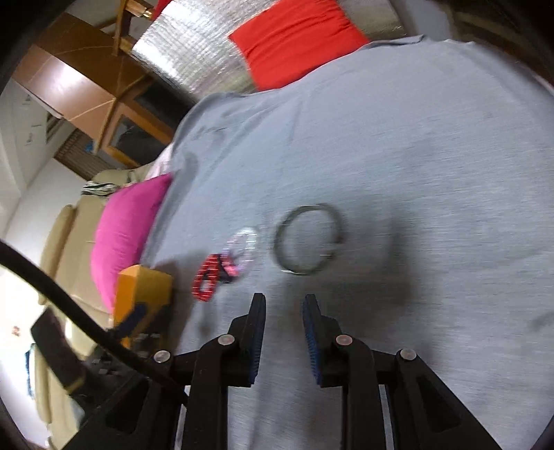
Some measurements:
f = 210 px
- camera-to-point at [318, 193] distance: 7.6 inches
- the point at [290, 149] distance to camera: 10.3 inches
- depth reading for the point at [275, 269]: 7.4 inches
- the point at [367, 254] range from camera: 5.6 inches
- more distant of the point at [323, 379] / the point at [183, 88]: the point at [183, 88]
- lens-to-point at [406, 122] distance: 6.4 inches
